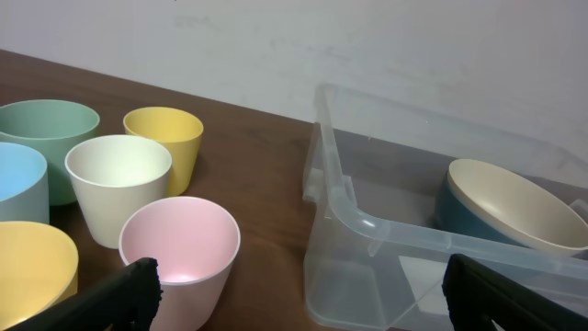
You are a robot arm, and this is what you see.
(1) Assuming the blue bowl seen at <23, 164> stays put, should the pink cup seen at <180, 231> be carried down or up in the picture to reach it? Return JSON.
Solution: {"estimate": "up"}
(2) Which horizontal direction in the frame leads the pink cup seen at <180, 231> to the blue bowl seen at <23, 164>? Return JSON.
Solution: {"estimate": "left"}
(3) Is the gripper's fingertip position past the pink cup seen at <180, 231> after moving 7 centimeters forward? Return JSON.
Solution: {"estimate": false}
